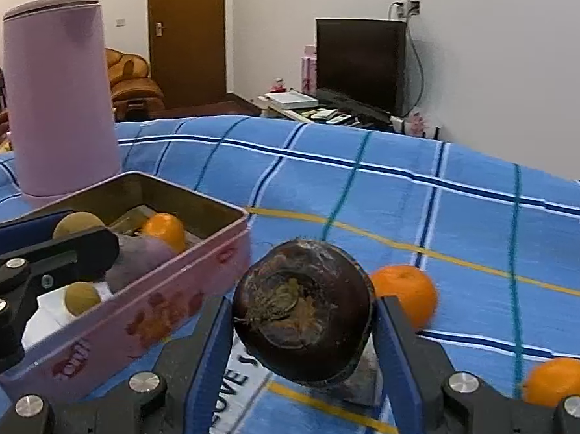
depth to the orange located at column 412, row 287 (cm): 22.7
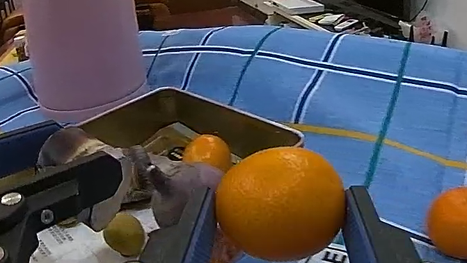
depth to the orange located at column 280, row 204 (cm): 10.4
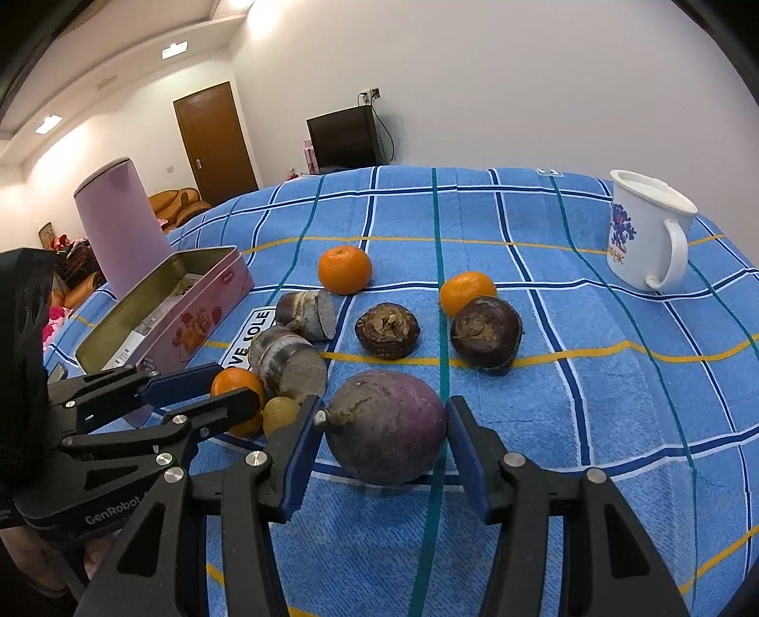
depth to the large purple round fruit located at column 385, row 431 (cm): 9.5
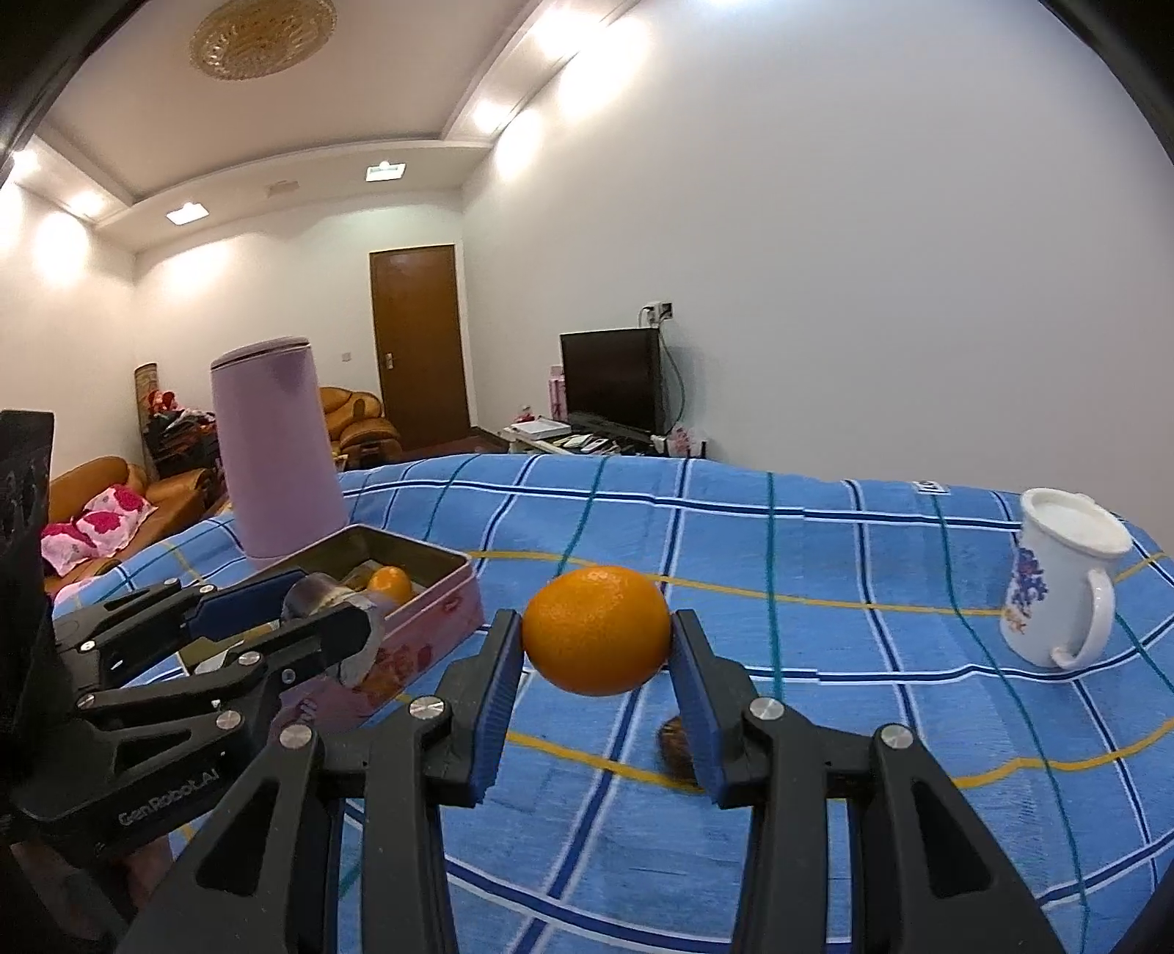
depth to the orange located at column 596, row 627 (cm): 10.5
